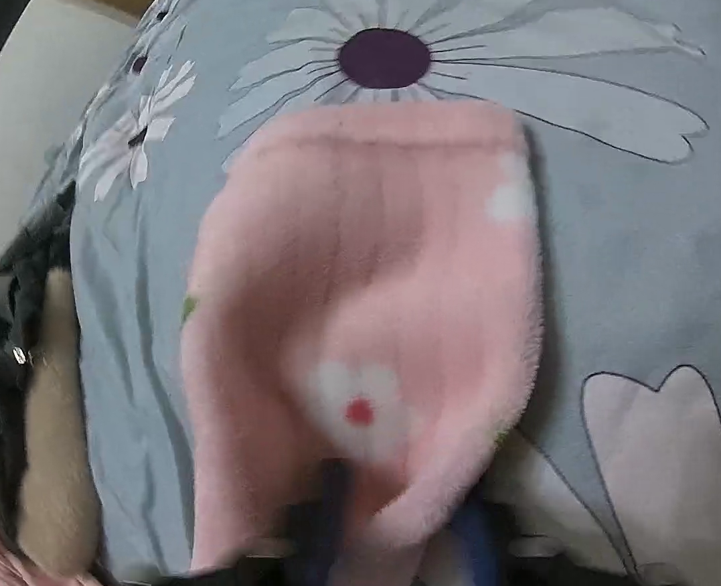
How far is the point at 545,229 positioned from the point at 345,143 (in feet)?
0.222

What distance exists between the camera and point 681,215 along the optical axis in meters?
0.089

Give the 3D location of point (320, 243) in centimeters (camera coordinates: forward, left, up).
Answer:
(12.3, 1.2, 1.5)

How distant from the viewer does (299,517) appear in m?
0.087

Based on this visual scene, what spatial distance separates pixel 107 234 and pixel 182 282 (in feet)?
0.584

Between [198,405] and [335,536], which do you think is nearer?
[335,536]

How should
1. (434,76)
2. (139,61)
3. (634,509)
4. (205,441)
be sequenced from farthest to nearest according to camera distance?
(139,61) > (434,76) > (205,441) > (634,509)

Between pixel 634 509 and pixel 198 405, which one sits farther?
pixel 198 405

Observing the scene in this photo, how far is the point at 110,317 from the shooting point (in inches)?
11.95

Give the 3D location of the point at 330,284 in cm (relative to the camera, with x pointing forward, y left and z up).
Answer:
(12.5, 0.9, 0.3)

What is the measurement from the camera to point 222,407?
0.114 m

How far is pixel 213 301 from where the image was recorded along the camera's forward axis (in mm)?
119

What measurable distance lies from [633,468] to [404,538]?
2.57 inches

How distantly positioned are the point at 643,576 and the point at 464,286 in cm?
9.9

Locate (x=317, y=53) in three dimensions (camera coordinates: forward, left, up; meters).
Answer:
(0.204, 0.026, 0.137)

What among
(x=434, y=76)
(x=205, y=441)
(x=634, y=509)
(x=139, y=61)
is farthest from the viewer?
(x=139, y=61)

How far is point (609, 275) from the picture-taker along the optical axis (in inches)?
3.97

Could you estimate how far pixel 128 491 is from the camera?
0.880 feet

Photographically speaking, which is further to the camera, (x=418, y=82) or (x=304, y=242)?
(x=418, y=82)

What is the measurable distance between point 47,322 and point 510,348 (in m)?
0.426

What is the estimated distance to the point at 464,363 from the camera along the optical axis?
107 millimetres

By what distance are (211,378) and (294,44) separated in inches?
8.27

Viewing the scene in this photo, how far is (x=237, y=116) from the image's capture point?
0.788ft
